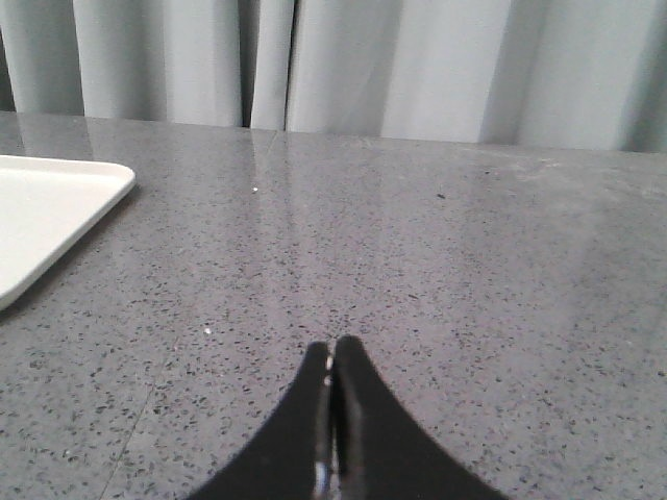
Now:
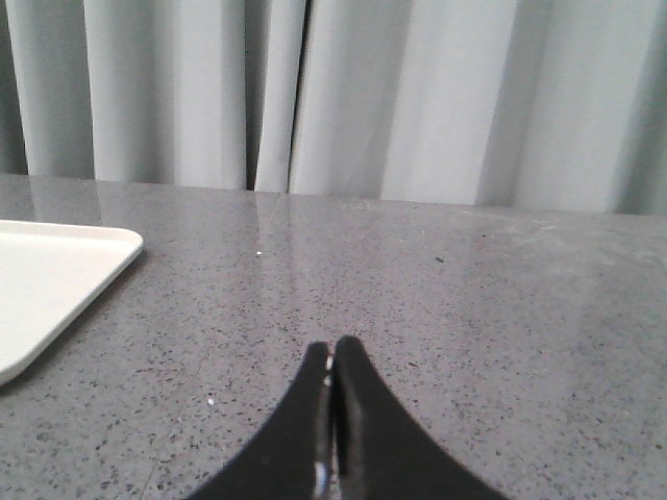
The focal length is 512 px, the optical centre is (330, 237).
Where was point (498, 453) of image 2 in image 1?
[498, 380]
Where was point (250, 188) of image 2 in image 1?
[246, 125]
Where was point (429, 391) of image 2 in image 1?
[429, 321]
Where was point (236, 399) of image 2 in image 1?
[233, 329]
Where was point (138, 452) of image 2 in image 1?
[133, 379]
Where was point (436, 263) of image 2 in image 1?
[437, 199]
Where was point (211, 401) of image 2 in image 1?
[207, 330]
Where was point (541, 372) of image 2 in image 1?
[543, 303]
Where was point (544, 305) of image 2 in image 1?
[547, 240]
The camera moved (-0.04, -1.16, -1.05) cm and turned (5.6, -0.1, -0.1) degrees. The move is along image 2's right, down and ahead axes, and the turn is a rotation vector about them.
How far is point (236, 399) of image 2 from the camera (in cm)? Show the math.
Same point in image 1: (233, 329)
Lens distortion: small
Without the rotation = (233, 329) rotated by (-5.6, 0.1, 0.1) degrees = (232, 382)
Parallax in y = 382 - 399 = -17 px
Pixels from centre = 382 - 237 = 145 px
Depth = (focal length * move down - pixels from centre * move ahead) / parallax = (512 * (-1.16) - 145 * (-1.05)) / (-17) = (-593.92 - (-152.25)) / (-17) = -441.67 / (-17) = 26.0 cm
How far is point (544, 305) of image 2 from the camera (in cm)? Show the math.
Same point in image 1: (547, 240)
Lens distortion: small
Without the rotation = (547, 240) rotated by (-5.6, 0.1, 0.1) degrees = (549, 291)
Parallax in y = 291 - 305 = -14 px
Pixels from centre = 291 - 237 = 54 px
Depth = (focal length * move down - pixels from centre * move ahead) / parallax = (512 * (-1.16) - 54 * (-1.05)) / (-14) = (-593.92 - (-56.7)) / (-14) = -537.22 / (-14) = 38.4 cm
